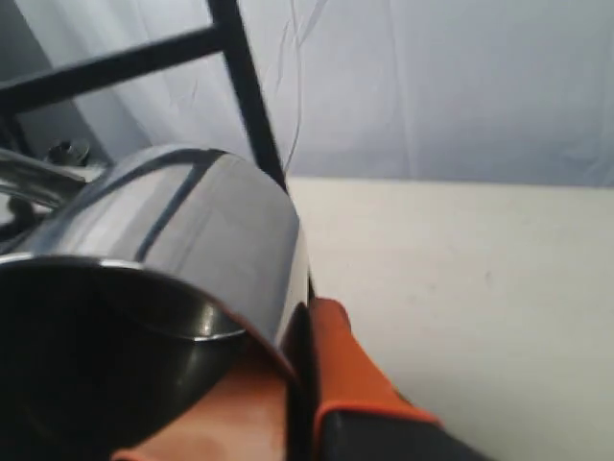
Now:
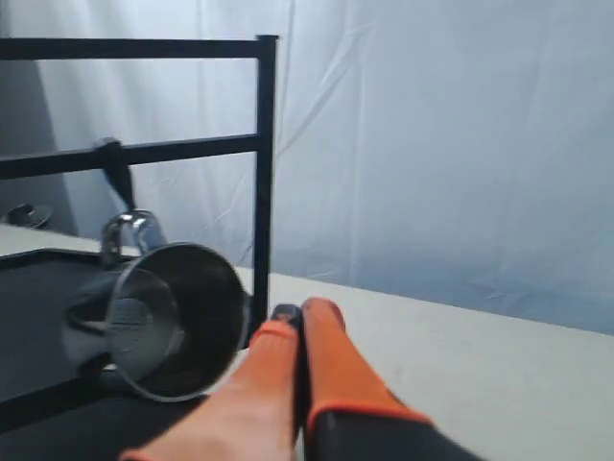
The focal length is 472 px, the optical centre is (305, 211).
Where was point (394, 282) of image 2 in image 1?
[463, 170]
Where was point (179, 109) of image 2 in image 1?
[175, 3]
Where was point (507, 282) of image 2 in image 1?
[609, 150]
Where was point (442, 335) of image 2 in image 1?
[532, 230]
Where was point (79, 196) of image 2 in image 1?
[101, 127]
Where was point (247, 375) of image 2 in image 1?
on the gripper
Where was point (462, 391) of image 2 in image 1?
[566, 299]
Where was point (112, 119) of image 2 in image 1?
[107, 32]
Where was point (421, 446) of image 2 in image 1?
on the gripper
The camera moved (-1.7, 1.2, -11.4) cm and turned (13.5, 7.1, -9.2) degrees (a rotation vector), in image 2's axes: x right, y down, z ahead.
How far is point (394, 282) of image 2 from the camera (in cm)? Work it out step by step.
In image 1: (463, 170)
Lens distortion: small
With the camera's turn undone = (463, 170) rotated by (-13.5, -7.1, 9.2) degrees = (397, 302)
Parallax in y = 302 − 282 = 20 px
Pixels from centre = 302 − 211 = 91 px
Depth = (focal length × move down − pixels from centre × move ahead) ÷ parallax = (472 × 1.2 − 91 × (-11.4)) ÷ 20 = (566.4 − (-1037.4)) ÷ 20 = 1603.8 ÷ 20 = 80.2 cm
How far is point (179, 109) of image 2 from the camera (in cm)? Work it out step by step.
In image 1: (175, 3)
Lens distortion: small
With the camera's turn undone = (175, 3) rotated by (-13.5, -7.1, 9.2) degrees = (148, 99)
Parallax in x = 148 − 179 = -31 px
Pixels from centre = 148 − 305 = -157 px
Depth = (focal length × move right − pixels from centre × move ahead) ÷ parallax = (472 × (-1.7) − (-157) × (-11.4)) ÷ (-31) = (-802.4 − 1789.8) ÷ (-31) = -2592.2 ÷ (-31) = 83.6 cm
